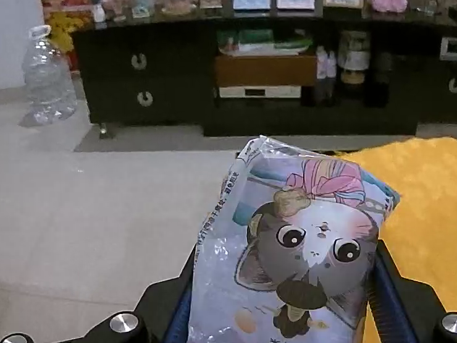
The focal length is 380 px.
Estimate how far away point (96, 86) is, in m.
1.23
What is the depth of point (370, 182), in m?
0.12
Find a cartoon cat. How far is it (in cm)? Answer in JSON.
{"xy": [312, 245], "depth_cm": 10.8}
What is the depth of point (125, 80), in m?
1.23
